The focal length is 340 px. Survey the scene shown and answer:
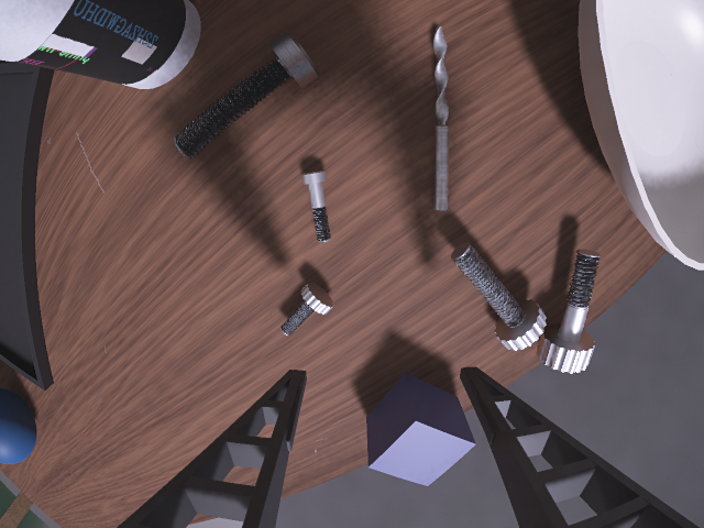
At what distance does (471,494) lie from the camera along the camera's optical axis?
40.4 centimetres

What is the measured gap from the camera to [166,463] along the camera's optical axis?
187mm

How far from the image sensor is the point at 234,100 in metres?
0.108

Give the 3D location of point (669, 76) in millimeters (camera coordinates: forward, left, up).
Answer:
(105, -173, 102)

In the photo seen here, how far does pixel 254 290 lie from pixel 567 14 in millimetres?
197

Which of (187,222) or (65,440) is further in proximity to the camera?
(65,440)

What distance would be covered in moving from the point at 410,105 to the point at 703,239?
16.2 centimetres

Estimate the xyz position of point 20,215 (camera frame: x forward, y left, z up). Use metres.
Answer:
(0.123, 0.185, 0.027)

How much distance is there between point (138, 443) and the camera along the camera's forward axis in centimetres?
18.3

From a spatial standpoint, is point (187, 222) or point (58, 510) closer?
point (187, 222)

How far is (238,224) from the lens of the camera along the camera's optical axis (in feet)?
0.451

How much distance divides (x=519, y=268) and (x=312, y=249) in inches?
3.68

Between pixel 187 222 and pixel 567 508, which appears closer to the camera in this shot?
pixel 187 222

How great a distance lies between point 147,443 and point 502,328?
233 mm

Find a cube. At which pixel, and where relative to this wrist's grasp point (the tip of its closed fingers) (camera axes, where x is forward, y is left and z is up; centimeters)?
(417, 431), offset (1.4, -1.6, -3.1)

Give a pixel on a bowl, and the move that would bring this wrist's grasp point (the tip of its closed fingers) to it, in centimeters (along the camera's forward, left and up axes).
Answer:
(650,111), offset (0.0, -14.1, 11.7)

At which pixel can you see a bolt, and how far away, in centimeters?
[314,303], 13.2 centimeters

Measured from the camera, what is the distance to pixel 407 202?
134 millimetres

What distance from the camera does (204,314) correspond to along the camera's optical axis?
5.91 inches

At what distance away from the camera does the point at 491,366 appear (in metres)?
0.158
